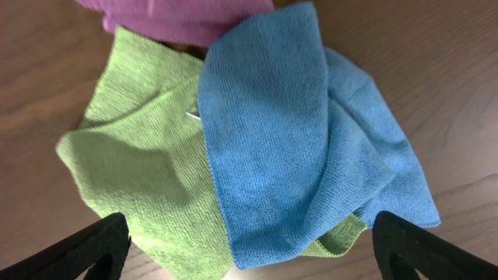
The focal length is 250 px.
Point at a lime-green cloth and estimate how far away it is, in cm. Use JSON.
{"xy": [132, 154], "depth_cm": 21.1}
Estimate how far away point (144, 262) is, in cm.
23.7
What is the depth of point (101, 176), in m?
0.189
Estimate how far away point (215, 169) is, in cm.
18.7
